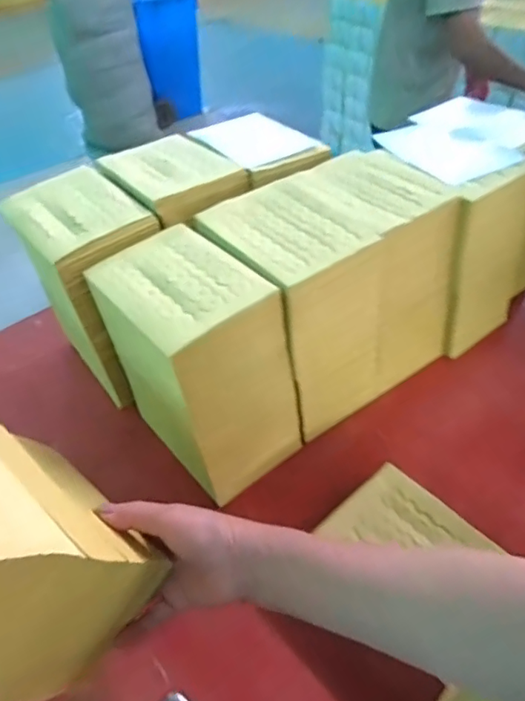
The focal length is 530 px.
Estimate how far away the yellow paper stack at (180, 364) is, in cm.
53.8
